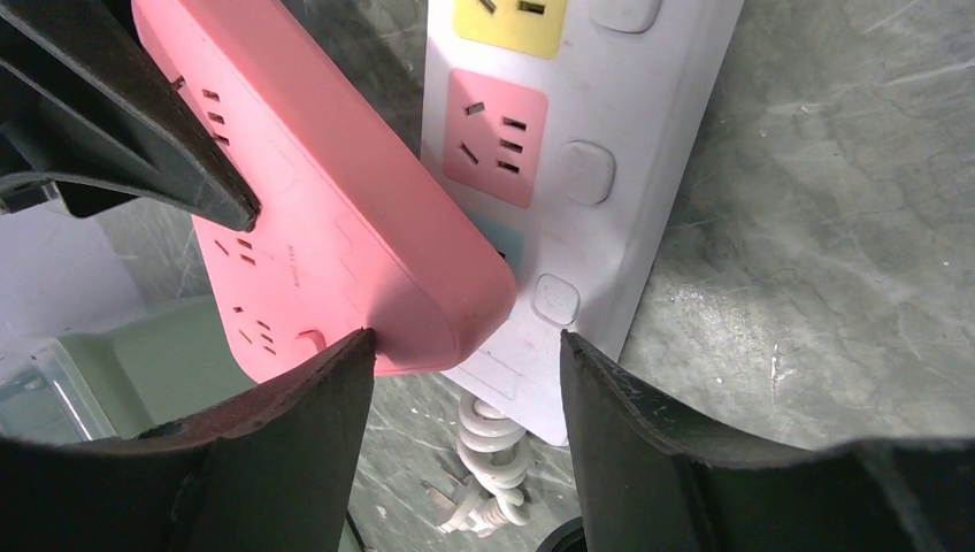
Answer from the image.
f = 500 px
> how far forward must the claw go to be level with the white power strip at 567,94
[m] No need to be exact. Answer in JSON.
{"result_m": 0.03}
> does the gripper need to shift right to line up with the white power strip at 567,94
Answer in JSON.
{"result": true}
